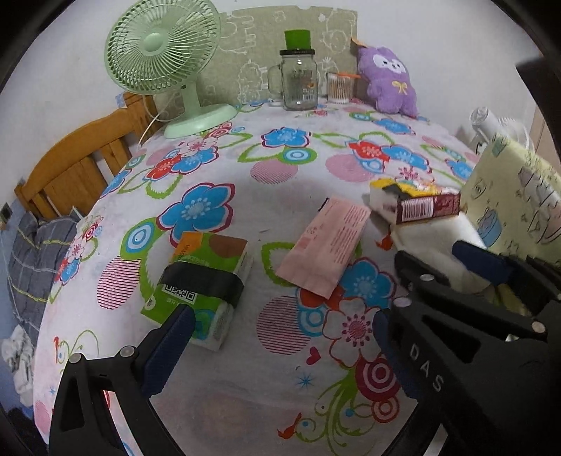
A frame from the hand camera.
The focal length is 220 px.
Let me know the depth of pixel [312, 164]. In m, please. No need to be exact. about 0.23 meters
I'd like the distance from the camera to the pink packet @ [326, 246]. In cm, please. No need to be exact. about 15 centimeters
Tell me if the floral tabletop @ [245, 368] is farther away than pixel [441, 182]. no
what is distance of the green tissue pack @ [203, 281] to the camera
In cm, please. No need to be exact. about 12 centimeters
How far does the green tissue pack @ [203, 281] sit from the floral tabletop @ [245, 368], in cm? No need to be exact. about 6 centimeters
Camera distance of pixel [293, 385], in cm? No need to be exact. about 10 centimeters
